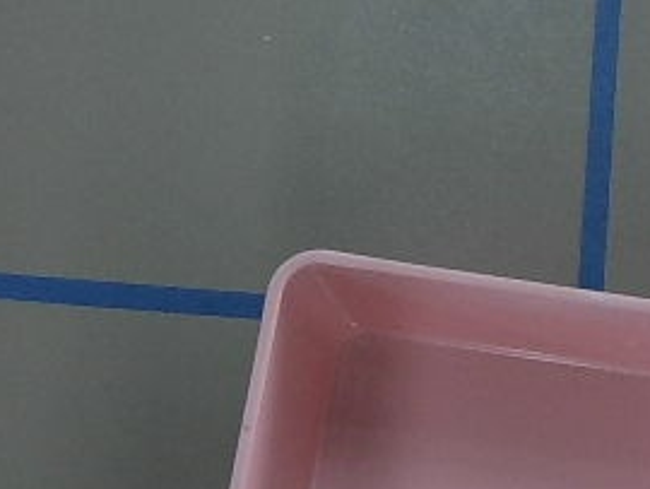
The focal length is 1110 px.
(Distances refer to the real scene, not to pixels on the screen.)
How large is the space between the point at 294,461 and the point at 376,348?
6.2 centimetres

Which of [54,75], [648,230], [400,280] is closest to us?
[400,280]

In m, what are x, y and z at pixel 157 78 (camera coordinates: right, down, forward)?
(-0.067, -0.067, 0.460)

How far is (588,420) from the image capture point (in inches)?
16.26

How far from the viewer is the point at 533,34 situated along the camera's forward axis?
0.446m

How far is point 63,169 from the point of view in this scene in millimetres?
457

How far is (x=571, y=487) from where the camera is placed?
1.342 feet

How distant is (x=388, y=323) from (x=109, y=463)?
0.388 ft

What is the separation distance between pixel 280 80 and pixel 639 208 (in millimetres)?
152

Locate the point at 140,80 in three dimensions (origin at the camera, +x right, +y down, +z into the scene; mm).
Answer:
(-73, -66, 460)

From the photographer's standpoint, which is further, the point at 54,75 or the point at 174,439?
the point at 54,75

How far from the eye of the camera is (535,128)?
1.438ft

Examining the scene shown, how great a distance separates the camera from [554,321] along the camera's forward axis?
357 millimetres

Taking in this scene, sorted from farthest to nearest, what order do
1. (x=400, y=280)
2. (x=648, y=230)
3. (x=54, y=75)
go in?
(x=54, y=75), (x=648, y=230), (x=400, y=280)

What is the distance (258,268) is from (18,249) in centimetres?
9.5

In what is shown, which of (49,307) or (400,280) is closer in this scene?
(400,280)

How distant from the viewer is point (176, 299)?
44.1 centimetres

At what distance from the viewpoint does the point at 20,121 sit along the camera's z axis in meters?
0.462

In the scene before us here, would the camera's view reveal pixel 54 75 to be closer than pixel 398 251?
No

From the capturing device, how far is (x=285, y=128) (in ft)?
1.475

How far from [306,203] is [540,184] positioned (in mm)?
93

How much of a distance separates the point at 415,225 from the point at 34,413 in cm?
16.2

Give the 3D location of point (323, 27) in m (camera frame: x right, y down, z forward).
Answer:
(0.000, -0.088, 0.456)
